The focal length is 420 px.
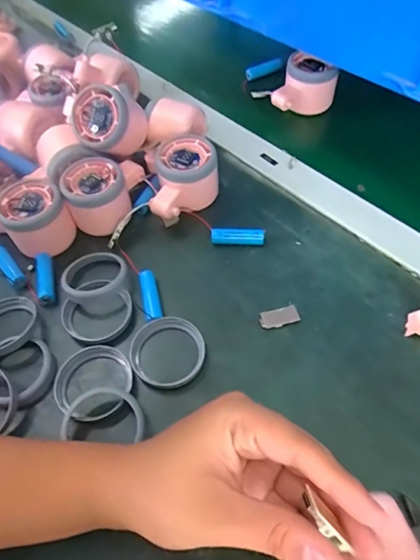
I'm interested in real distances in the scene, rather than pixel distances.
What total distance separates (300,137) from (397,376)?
344mm

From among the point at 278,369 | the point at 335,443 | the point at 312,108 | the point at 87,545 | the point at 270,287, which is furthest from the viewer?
the point at 312,108

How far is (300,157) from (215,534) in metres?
0.497

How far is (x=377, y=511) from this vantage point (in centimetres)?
17.0

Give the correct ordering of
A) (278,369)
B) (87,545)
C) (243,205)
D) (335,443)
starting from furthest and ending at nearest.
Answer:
(243,205) → (278,369) → (335,443) → (87,545)

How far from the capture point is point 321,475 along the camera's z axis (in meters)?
0.179

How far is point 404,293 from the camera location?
35.9 centimetres

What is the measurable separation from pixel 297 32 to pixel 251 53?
0.295 meters

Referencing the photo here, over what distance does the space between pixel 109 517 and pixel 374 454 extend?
0.185 metres

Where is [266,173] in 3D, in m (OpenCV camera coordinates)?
(0.061, -0.115, 0.449)

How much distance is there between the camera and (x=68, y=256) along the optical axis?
0.393 meters

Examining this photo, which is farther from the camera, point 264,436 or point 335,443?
point 335,443

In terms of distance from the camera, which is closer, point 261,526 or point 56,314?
point 261,526

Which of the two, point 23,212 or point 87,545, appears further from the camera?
point 23,212

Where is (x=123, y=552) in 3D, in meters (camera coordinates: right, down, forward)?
(-0.054, 0.170, 0.260)

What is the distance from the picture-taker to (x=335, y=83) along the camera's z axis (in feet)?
1.581

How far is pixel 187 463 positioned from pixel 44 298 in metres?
0.226

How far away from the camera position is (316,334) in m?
0.340

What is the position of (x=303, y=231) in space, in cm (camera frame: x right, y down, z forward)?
(9.0, -4.7, 39.9)

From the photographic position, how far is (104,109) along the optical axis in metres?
0.387

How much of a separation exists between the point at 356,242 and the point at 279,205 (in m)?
0.084

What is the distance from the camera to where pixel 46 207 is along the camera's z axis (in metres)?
0.370

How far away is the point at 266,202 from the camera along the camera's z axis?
0.423m
